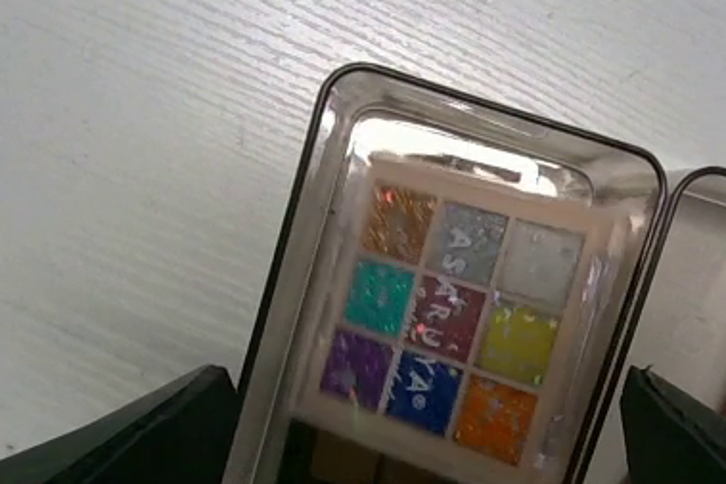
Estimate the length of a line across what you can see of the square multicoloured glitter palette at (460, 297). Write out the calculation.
True size ≈ 7.5 cm
Endpoints: (416, 461), (491, 184)
Apparent size = √((491 - 416)² + (461 - 184)²) = 287 px
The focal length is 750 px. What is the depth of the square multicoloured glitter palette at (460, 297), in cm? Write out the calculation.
Distance = focal length · true size / apparent size = 750 · 7.5 / 287 = 19.6 cm
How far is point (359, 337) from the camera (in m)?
0.197
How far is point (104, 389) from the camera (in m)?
0.221
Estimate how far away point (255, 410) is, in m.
0.224
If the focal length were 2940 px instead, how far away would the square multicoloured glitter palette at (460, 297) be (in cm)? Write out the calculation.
Distance = focal length · true size / apparent size = 2940 · 7.5 / 287 = 76.8 cm
